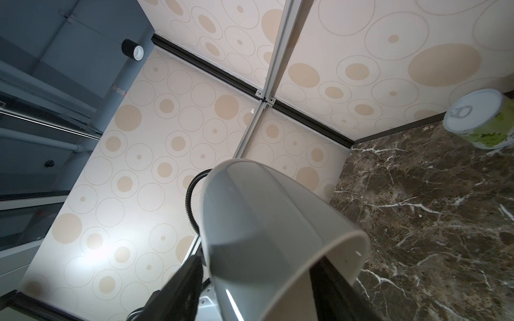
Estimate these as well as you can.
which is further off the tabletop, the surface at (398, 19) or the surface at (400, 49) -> the surface at (398, 19)
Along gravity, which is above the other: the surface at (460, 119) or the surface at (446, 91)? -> the surface at (460, 119)
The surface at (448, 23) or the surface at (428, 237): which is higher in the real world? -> the surface at (448, 23)
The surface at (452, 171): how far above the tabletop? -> 0.0 inches
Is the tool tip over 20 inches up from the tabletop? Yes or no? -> no
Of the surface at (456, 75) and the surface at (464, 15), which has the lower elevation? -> the surface at (456, 75)
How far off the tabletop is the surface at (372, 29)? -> 9.8 inches
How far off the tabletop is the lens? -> 14.5 inches
